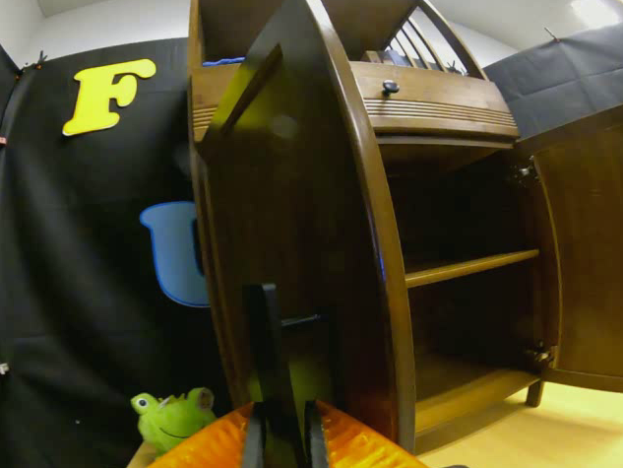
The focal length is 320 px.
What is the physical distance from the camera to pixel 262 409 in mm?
116

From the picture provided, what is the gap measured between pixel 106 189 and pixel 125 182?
0.055 m

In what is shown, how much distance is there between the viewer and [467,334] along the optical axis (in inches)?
28.01

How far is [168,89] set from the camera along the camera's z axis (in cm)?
78.6

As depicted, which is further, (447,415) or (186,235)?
(186,235)

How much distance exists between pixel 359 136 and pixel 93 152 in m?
0.848

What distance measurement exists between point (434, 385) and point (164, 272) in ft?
2.337

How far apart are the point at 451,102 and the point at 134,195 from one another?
2.440 ft

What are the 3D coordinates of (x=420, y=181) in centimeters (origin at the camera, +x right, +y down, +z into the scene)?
(29.1, -15.9, 79.2)

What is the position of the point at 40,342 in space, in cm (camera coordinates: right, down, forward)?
(-69.6, 30.9, 54.4)

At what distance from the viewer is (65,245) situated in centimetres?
61.8

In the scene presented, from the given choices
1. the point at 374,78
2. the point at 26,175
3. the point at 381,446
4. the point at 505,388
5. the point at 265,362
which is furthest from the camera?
the point at 26,175

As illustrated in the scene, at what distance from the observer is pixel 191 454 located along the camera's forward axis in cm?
7.3

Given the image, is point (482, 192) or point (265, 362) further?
point (482, 192)

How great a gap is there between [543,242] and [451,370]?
41.4 cm

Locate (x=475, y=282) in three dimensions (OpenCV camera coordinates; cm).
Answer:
(39.7, 12.3, 67.6)

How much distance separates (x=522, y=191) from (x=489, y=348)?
1.373 feet

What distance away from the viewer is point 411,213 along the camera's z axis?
78.2 cm

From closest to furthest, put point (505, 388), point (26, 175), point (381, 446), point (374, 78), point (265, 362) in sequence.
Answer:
point (381, 446) → point (265, 362) → point (374, 78) → point (505, 388) → point (26, 175)

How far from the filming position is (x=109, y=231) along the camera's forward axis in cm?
67.1

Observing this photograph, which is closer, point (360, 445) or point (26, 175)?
point (360, 445)

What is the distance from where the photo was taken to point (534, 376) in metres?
0.473

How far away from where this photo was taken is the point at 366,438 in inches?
3.42
